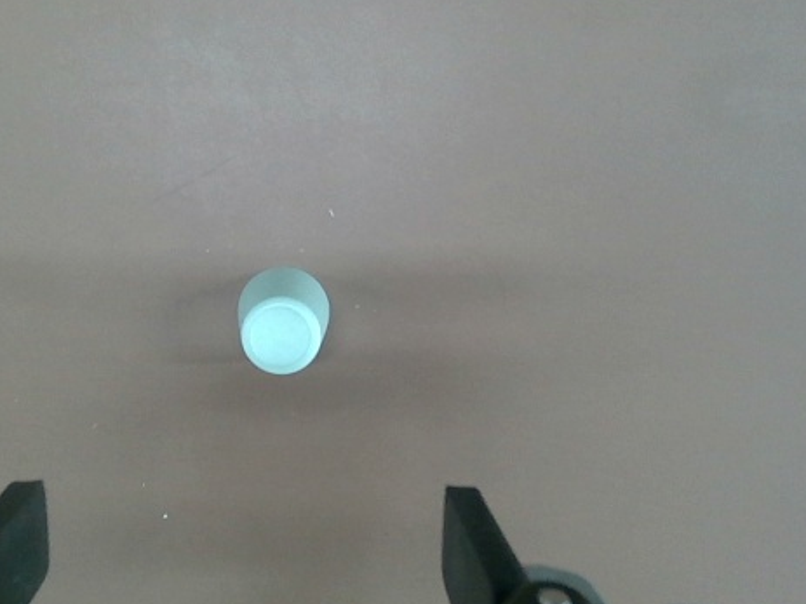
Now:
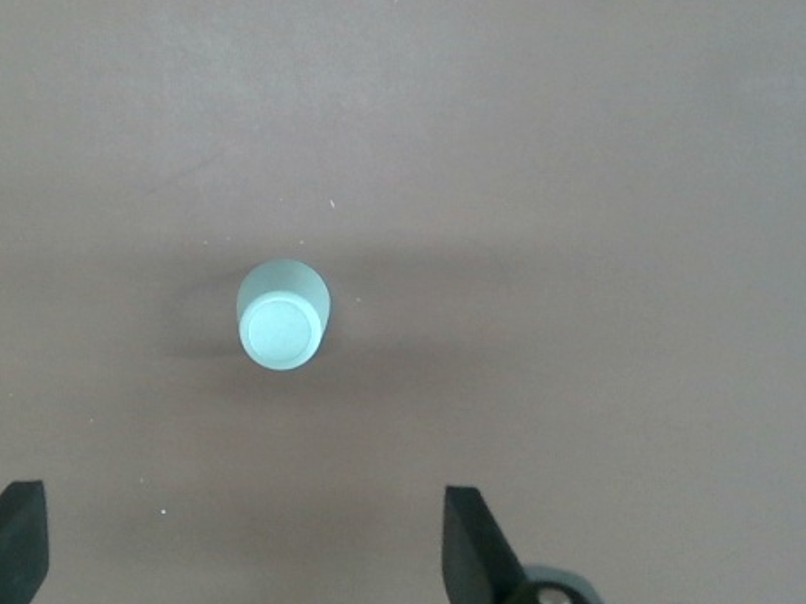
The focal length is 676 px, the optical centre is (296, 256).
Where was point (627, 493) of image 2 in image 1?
[622, 498]
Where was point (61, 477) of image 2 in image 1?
[65, 482]
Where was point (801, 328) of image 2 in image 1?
[791, 334]
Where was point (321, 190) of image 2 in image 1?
[320, 200]
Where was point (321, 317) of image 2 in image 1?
[321, 323]
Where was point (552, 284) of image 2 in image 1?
[547, 291]
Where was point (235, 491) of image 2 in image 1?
[236, 496]
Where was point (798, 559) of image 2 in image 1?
[791, 563]
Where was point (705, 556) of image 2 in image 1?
[700, 560]
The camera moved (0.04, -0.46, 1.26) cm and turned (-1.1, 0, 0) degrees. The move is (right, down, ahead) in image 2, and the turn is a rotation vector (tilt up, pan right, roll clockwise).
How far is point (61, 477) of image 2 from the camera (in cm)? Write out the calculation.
Same point in image 1: (65, 482)
Lens distortion: small
Corrected for the turn = (65, 482) rotated by (1.1, 0, 0) degrees = (66, 468)
Shift in y = 468 - 477 = -9 px, too small to triangulate
Depth ≈ 56.9 cm
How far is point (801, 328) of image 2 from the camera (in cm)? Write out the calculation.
Same point in image 1: (791, 334)
Lens distortion: small
Corrected for the turn = (791, 334) rotated by (1.1, 0, 0) degrees = (790, 321)
Shift in x = 790 - 801 = -11 px
Pixels from centre = 790 - 296 = 494 px
Depth = (focal length · move right - pixels from centre · move ahead) / shift = (676 · 0.04 - 494 · 1.26) / (-11) = (27.04 - 622.44) / (-11) = -595.4 / (-11) = 54.1 cm
